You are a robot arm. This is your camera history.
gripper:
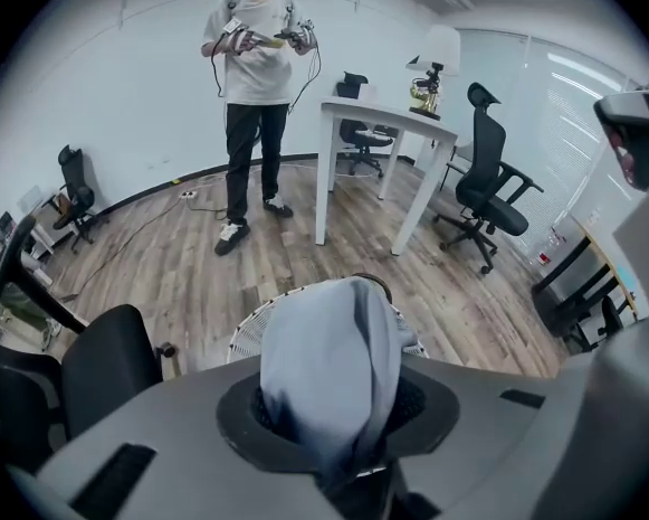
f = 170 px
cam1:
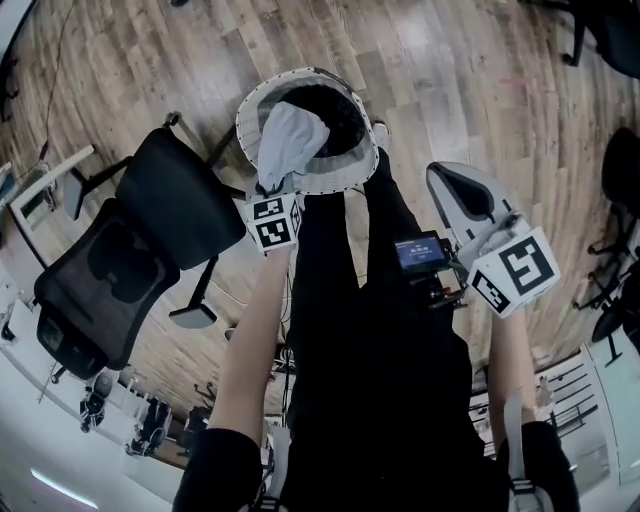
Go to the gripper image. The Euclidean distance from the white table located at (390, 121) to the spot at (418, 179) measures 2.11 meters.
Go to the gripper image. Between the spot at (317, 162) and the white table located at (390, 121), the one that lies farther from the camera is the spot at (317, 162).
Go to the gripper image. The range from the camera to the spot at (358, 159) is 2.05 meters.
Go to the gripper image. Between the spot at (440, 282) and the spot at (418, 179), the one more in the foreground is the spot at (440, 282).
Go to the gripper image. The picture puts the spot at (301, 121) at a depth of 1.86 meters.
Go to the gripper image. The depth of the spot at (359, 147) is 1.95 meters.
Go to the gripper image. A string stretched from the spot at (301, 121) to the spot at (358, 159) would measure 0.90 meters.
